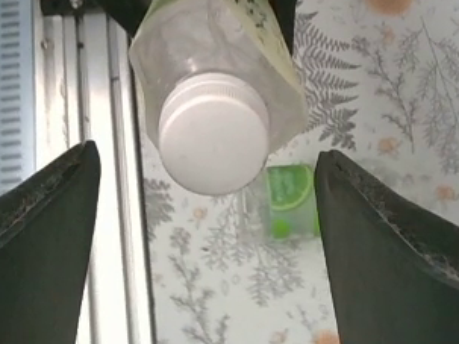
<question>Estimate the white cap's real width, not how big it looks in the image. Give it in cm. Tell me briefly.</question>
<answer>2.8 centimeters wide.</answer>
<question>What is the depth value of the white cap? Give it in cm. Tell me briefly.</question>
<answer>Roughly 15.2 centimeters from the viewpoint.</answer>
